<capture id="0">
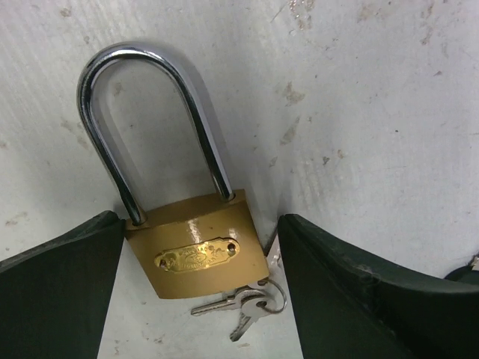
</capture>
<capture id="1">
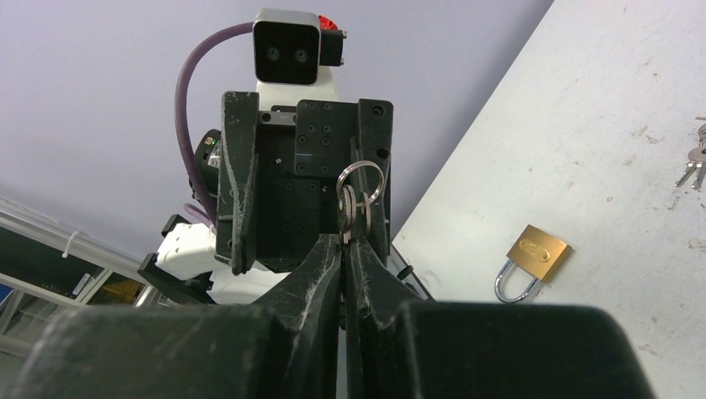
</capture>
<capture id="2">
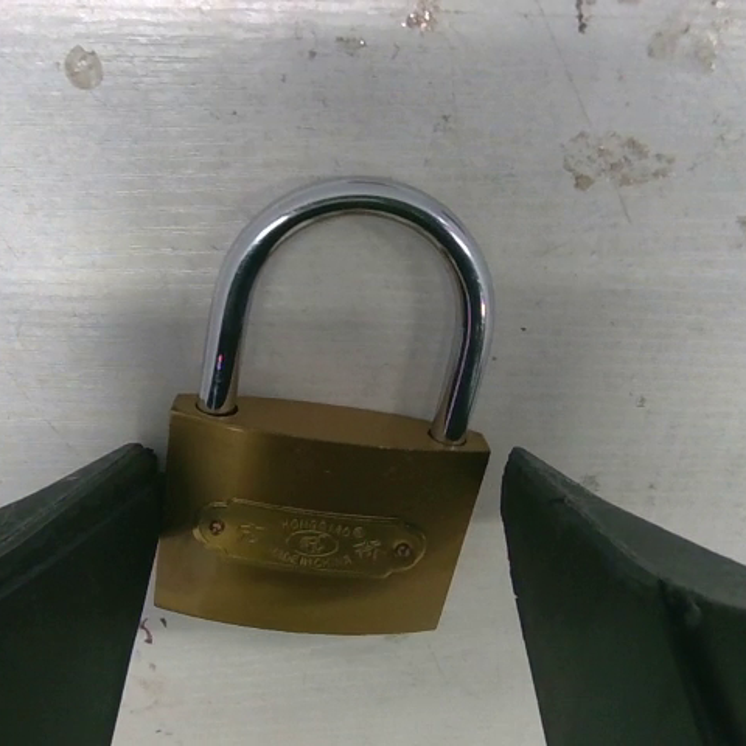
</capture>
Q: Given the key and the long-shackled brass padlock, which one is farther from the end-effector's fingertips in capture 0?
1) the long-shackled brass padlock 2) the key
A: 2
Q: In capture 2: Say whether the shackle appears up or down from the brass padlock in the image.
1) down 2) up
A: 2
